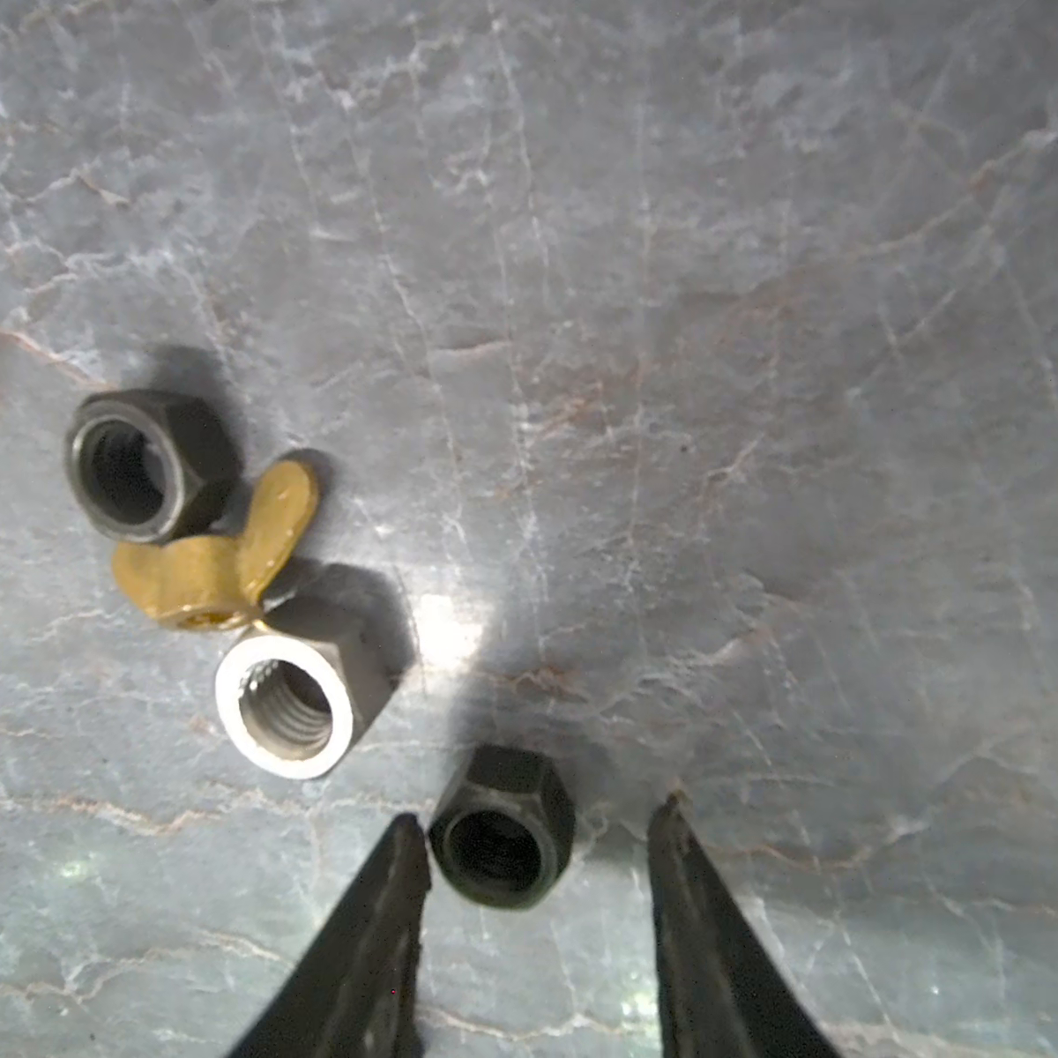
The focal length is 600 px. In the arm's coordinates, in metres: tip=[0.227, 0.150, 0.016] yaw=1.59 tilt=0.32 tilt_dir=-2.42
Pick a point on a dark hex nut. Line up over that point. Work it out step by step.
Dark hex nut: at (512, 784)
Going straight down, the gripper lands at: (524, 850)
Error right in the image ≈ -0.002 m
Error up in the image ≈ 0.010 m
Image right, in the arm's axes = (cos(yaw), sin(yaw)) = (cos(1.59), sin(1.59)) = (-0.019, 1.000)
Image up, in the arm's axes = (-sin(yaw), cos(yaw)) = (-1.000, -0.019)
Move = error right × image right + error up × image up = -0.002 × (-0.019, 1.000) + 0.010 × (-1.000, -0.019) = (-0.010, -0.002) m
New position = tip + move = (0.227, 0.150) + (-0.010, -0.002) = (0.217, 0.148) m
Length of the move = √((-0.010)² + (-0.002)²) = 0.010 m
Already lined up (within 0.02 m)? 0.010 < 0.02, so yes
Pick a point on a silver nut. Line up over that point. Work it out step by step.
Silver nut: at (283, 718)
Going straight down, the gripper lands at: (524, 850)
Error right in the image ≈ -0.043 m
Error up in the image ≈ 0.015 m
Image right, in the arm's axes = (cos(yaw), sin(yaw)) = (cos(1.59), sin(1.59)) = (-0.019, 1.000)
Image up, in the arm's axes = (-sin(yaw), cos(yaw)) = (-1.000, -0.019)
Move = error right × image right + error up × image up = -0.043 × (-0.019, 1.000) + 0.015 × (-1.000, -0.019) = (-0.014, -0.043) m
New position = tip + move = (0.227, 0.150) + (-0.014, -0.043) = (0.213, 0.107) m
Length of the move = √((-0.014)² + (-0.043)²) = 0.045 m
Already lined up (within 0.02 m)? 0.045 ≥ 0.02, so no
